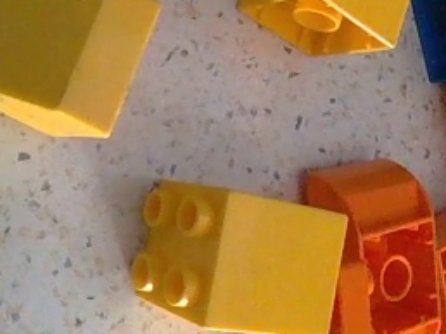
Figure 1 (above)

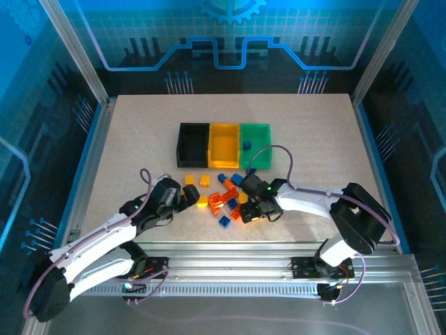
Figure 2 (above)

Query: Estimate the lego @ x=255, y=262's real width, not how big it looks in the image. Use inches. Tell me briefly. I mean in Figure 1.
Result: 1.2 in
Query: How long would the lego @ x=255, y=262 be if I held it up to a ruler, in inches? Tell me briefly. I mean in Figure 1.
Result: 1.9 in.
